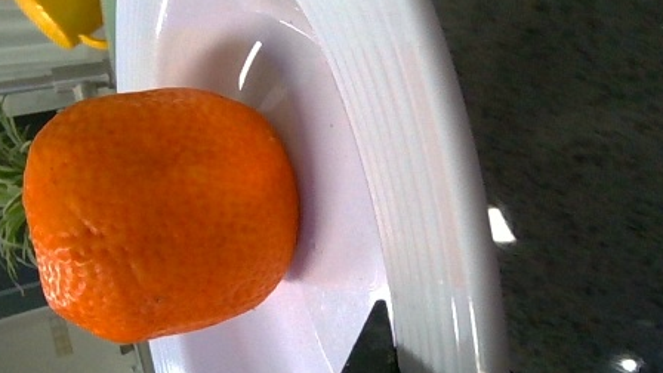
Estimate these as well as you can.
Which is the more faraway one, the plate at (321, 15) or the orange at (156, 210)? the orange
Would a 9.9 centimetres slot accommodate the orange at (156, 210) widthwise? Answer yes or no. yes
